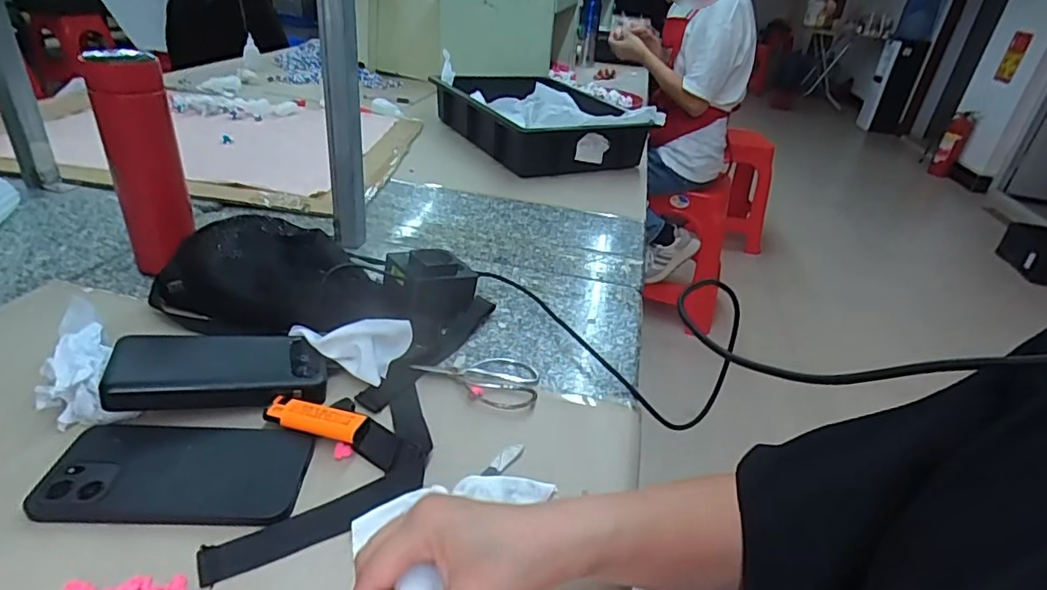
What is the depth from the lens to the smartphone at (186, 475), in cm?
39.4
